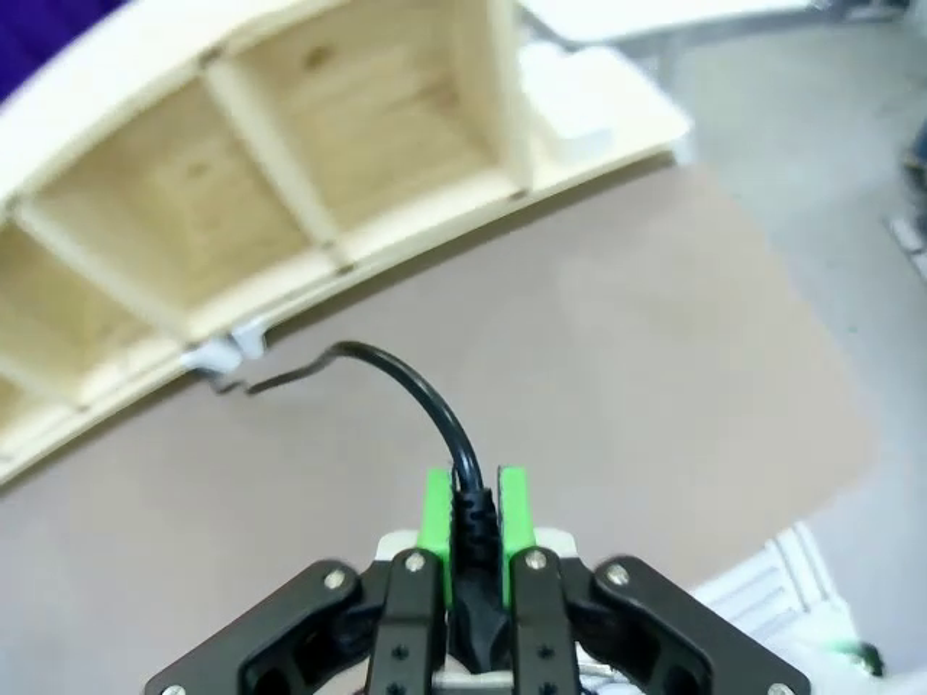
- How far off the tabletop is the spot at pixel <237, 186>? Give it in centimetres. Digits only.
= 8.3
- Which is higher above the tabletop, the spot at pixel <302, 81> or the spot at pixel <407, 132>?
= spot at pixel <302, 81>
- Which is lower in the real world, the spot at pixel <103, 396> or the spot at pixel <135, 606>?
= spot at pixel <135, 606>
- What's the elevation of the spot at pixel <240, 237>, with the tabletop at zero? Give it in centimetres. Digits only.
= 7.1
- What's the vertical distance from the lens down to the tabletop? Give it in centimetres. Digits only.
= 47.2
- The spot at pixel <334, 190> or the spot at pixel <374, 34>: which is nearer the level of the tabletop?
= spot at pixel <334, 190>
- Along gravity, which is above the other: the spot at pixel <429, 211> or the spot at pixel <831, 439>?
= spot at pixel <429, 211>
